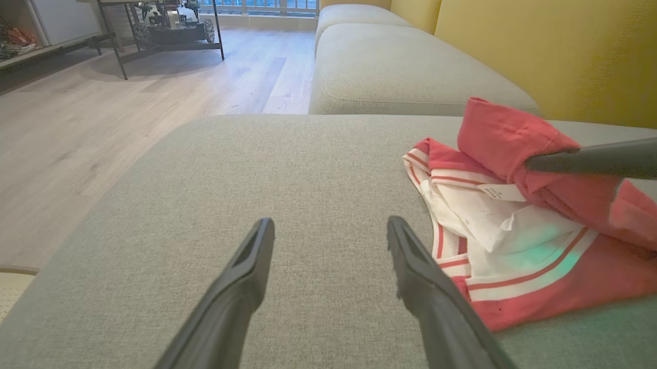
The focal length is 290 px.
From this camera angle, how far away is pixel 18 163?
993 millimetres

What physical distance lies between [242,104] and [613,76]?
4.633ft

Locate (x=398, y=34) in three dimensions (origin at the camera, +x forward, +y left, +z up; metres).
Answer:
(1.252, -0.299, 0.645)

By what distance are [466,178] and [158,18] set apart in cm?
310.5

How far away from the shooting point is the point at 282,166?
334 mm

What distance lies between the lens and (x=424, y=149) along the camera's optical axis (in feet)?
1.01

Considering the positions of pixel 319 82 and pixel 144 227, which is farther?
pixel 319 82

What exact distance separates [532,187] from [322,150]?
22.5 centimetres

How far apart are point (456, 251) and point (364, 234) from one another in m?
0.08

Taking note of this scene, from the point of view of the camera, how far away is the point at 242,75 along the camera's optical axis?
1.92 metres

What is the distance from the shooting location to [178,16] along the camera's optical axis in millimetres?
2554

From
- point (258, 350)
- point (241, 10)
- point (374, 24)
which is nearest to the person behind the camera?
point (258, 350)

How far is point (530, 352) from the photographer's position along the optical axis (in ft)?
0.59

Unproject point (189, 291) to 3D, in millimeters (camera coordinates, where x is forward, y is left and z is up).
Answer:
(205, 103, -79)

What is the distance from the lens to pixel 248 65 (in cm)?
213.9

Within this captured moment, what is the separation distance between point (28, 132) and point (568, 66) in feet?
6.32

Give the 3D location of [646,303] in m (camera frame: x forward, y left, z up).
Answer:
(0.203, -0.248, -0.092)

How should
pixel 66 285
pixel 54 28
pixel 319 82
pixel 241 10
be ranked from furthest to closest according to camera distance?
pixel 241 10 > pixel 54 28 > pixel 319 82 > pixel 66 285

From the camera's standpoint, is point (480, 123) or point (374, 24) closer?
point (480, 123)

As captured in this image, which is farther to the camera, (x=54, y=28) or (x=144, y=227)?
(x=54, y=28)

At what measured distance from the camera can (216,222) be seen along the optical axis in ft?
0.85

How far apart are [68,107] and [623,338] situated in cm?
200.4

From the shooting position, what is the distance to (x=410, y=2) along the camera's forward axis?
1.93 metres
